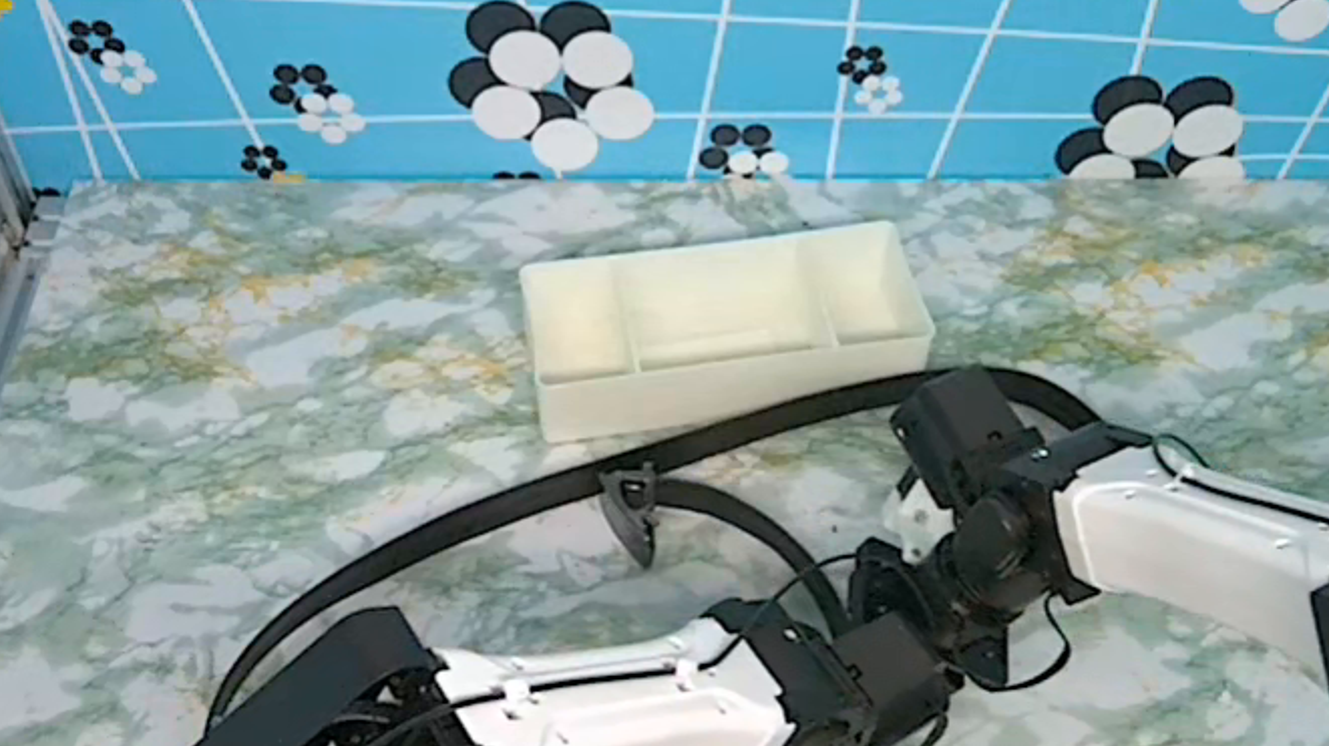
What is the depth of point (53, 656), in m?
0.978
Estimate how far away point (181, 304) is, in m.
1.164
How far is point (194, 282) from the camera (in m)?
1.184
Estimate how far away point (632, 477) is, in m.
1.013
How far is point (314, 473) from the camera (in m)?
1.066
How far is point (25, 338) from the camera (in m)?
1.158
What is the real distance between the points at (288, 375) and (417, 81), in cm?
25.7
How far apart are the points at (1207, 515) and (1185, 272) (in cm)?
60.4
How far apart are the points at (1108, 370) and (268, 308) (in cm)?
65.2
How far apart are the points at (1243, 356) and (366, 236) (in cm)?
70.0
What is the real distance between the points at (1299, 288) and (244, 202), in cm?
86.1
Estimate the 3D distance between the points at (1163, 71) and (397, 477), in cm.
67.8
